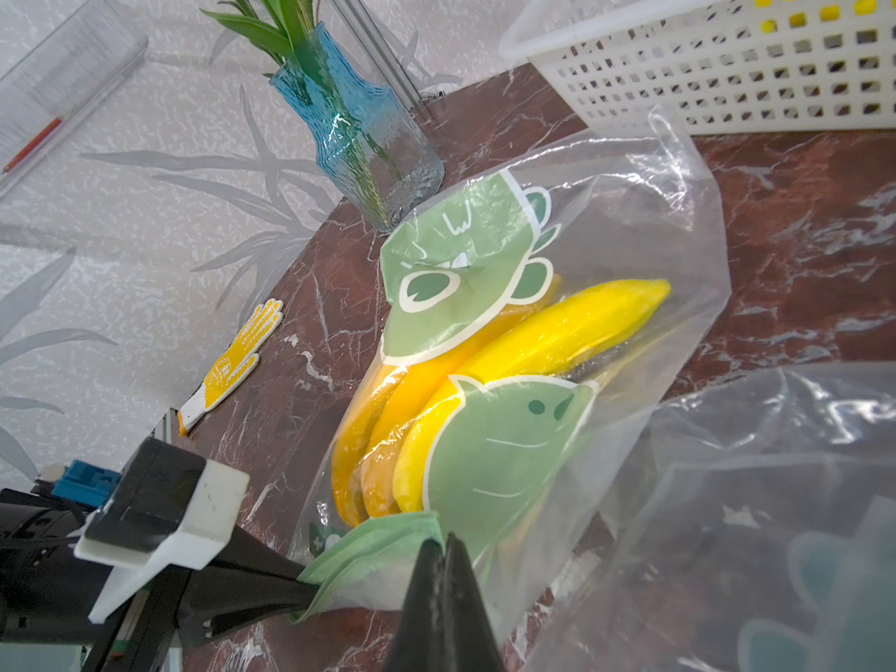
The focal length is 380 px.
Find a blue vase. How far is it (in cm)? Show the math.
Location: (379, 159)
Endpoints: (316, 160), (394, 94)
Size in the image = √((394 − 316)² + (160 − 94)²) = 102 px
Physical size ≈ 11.3 cm
Depth = focal length × physical size / size in the image = 380 × 11.3 / 102 = 42.1 cm
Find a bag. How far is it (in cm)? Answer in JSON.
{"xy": [554, 274], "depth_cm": 21.8}
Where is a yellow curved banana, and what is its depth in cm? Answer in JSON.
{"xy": [599, 316], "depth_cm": 19.4}
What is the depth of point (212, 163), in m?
0.636
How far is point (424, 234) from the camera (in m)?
0.271
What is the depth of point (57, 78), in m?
0.513
